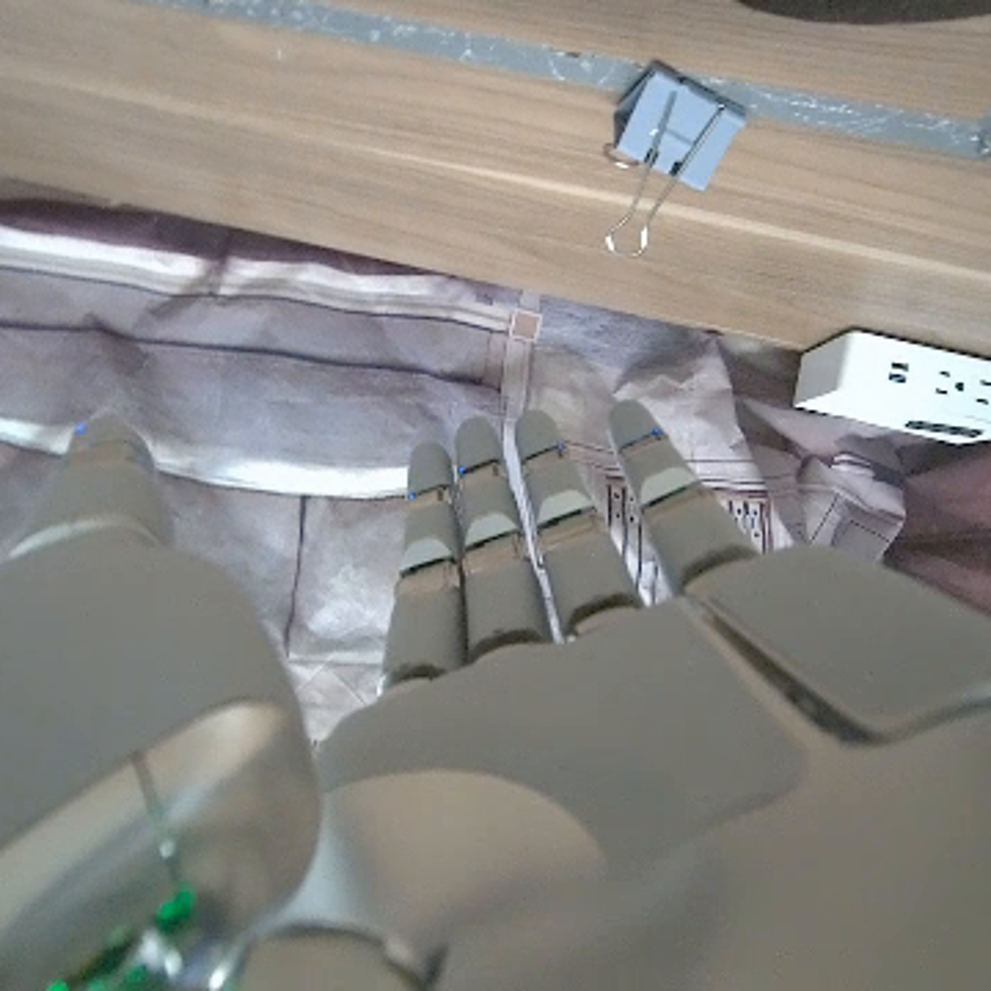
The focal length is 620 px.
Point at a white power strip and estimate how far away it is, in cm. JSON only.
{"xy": [951, 397], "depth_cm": 45.9}
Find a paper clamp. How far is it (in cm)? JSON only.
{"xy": [675, 122], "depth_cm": 28.0}
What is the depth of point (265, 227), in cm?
54.7
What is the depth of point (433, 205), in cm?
44.0
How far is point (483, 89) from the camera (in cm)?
30.9
